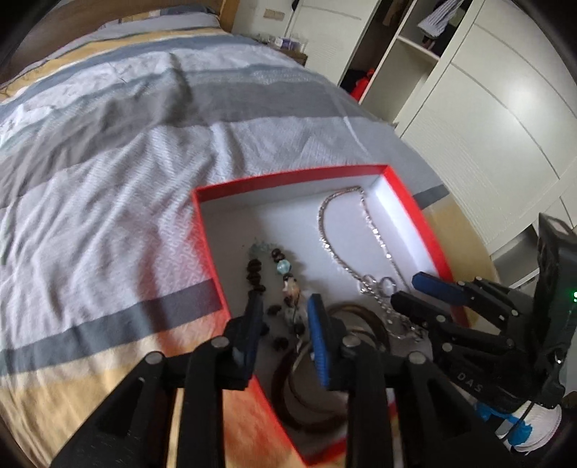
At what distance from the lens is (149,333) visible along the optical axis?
0.117 meters

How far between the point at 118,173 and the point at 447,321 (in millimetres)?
302

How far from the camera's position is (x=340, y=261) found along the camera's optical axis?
0.623 feet

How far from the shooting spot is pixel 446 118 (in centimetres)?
68.4

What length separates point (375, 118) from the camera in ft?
1.307

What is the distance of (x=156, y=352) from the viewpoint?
0.222 feet

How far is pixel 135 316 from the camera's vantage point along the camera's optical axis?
11.9 cm

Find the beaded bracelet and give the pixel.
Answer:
(284, 266)

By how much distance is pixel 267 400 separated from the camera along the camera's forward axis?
0.315 feet

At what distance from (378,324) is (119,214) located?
23.6cm

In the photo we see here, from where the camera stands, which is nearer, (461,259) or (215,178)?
(215,178)

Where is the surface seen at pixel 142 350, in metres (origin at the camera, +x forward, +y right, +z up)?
(0.110, -0.094, -0.071)

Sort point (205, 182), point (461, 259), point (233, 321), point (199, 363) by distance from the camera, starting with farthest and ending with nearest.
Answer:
point (461, 259), point (205, 182), point (233, 321), point (199, 363)

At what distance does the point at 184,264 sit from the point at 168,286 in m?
0.021

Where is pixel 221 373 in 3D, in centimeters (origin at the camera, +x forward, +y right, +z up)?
(6.6, -2.3, -4.6)

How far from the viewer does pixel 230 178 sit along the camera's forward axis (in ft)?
0.628

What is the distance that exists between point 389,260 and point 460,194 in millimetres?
917

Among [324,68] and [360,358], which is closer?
[360,358]

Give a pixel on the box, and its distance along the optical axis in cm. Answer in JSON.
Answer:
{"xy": [414, 218], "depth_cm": 20.7}
